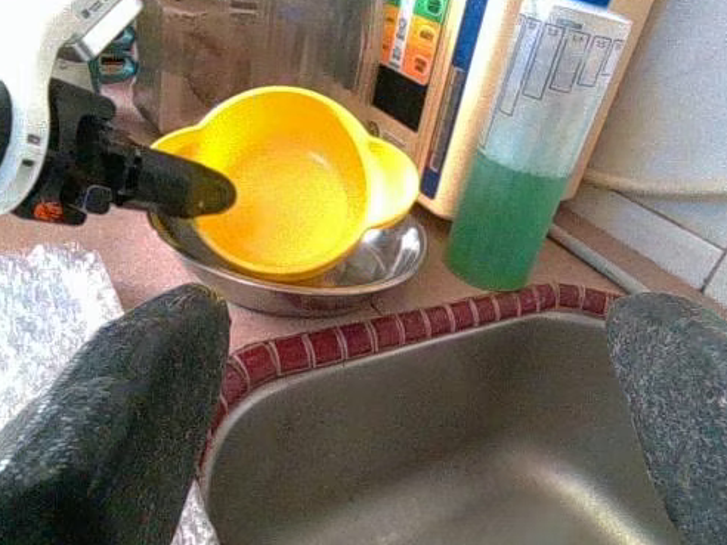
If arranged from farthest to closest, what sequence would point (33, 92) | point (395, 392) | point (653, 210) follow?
point (653, 210) → point (395, 392) → point (33, 92)

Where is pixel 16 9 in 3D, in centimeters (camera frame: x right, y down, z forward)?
(-13.6, -10.4, 23.5)

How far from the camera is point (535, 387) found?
0.420 meters

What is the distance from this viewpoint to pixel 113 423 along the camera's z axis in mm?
62

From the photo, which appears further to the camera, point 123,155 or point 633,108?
point 633,108

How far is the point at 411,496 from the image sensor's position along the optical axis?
40.4cm

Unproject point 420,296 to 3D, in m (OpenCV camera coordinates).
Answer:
(0.035, 0.014, 0.364)

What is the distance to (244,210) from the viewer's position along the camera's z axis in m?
0.339

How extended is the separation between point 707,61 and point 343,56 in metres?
0.263

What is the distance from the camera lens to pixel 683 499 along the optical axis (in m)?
0.077

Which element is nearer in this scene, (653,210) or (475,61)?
(475,61)

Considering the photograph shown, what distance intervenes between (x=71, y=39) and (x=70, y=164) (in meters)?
0.051

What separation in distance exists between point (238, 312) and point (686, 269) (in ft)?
1.123

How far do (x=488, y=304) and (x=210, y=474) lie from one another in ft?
0.659

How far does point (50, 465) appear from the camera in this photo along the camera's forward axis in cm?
5.7

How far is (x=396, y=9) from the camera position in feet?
1.381

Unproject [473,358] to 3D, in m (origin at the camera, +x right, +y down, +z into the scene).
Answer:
(0.070, 0.055, 0.378)

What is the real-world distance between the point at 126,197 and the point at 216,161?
81 mm

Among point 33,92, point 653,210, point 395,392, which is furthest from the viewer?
point 653,210

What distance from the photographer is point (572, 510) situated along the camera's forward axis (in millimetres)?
425

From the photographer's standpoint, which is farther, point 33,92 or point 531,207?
point 531,207

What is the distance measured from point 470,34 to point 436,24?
0.112 ft

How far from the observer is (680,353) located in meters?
0.079
